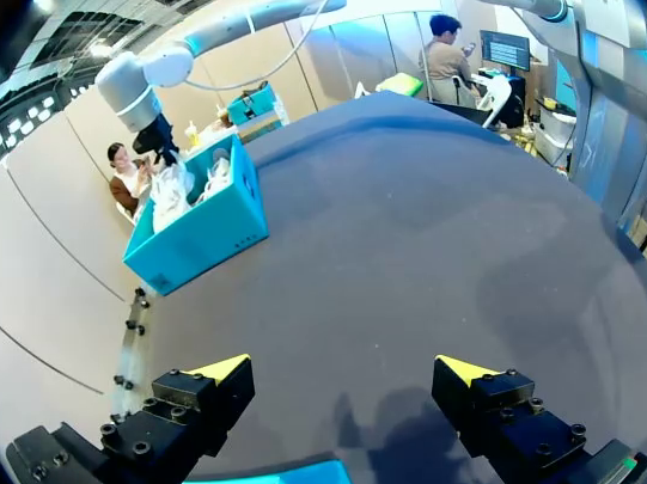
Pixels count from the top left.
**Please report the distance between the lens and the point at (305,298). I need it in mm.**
About 376 mm.

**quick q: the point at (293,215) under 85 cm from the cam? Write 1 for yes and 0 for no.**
1

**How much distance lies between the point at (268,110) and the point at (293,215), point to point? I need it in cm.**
About 134.7 cm.

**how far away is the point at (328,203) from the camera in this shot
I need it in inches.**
About 20.2 in.

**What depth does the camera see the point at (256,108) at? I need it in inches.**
About 58.8 in.

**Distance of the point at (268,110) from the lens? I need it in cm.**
About 152.7 cm.

